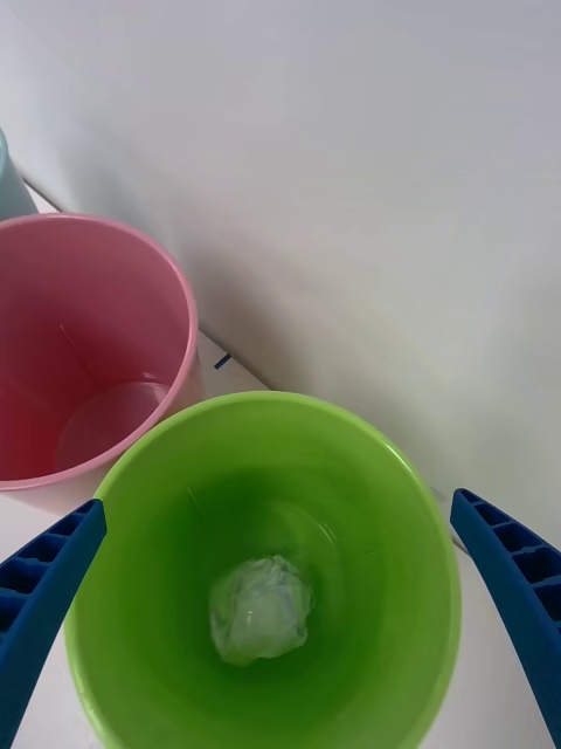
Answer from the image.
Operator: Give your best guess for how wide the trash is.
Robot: approx. 7.7 cm
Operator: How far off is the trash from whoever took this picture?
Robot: approx. 32.8 cm
